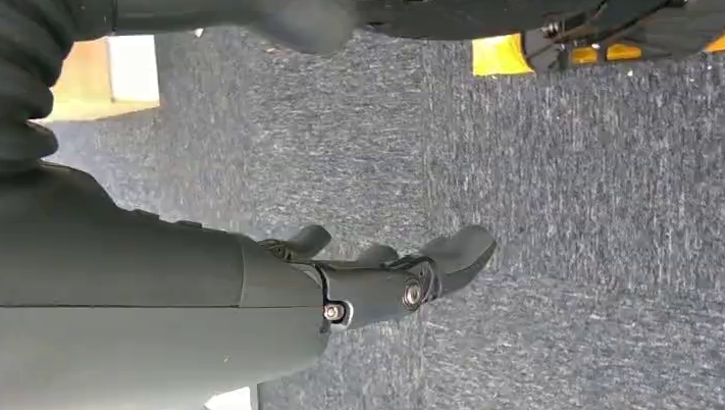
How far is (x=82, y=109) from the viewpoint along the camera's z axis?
1.173 meters

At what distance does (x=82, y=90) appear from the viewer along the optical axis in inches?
39.95

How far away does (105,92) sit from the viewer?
1.057m

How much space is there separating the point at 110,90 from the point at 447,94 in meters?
0.852

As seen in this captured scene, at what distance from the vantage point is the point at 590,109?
1.726 ft

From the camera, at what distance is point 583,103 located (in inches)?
20.84

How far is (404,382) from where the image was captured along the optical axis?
768mm

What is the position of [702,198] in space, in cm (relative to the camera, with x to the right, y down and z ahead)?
(37.2, -0.7, 47.0)

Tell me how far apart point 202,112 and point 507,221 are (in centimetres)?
76.3

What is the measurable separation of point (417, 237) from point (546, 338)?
23.6 centimetres

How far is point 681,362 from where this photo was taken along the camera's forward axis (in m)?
0.507

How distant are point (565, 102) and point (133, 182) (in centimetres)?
123.0

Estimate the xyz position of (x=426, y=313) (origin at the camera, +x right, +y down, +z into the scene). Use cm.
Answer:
(10.5, 17.7, 72.2)

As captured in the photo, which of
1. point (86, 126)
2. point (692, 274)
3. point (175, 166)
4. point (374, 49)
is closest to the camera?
point (692, 274)

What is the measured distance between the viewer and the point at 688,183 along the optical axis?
47.5 cm

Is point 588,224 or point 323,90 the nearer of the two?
point 588,224

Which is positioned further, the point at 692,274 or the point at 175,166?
the point at 175,166
